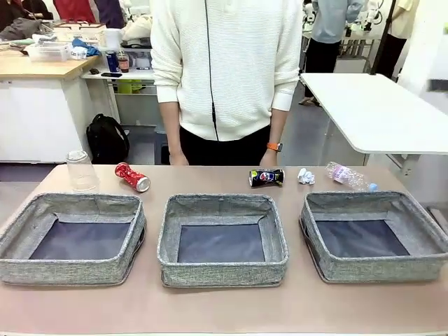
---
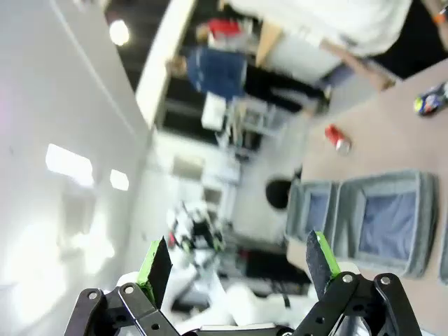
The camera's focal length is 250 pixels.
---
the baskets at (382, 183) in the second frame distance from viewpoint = 0.58m
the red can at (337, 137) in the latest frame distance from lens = 0.83m
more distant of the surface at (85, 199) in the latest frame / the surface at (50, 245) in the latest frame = the surface at (85, 199) in the latest frame
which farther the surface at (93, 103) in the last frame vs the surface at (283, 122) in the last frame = the surface at (283, 122) in the last frame
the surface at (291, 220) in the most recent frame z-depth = 1.01m
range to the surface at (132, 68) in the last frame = 5.13m
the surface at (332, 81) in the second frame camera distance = 2.75m
